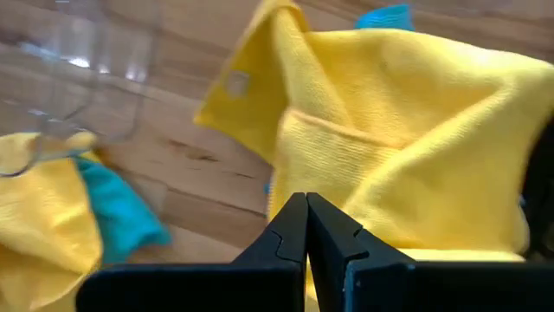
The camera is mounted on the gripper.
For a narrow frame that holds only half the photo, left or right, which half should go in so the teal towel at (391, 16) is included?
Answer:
right
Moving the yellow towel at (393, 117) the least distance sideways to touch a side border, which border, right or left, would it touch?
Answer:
right
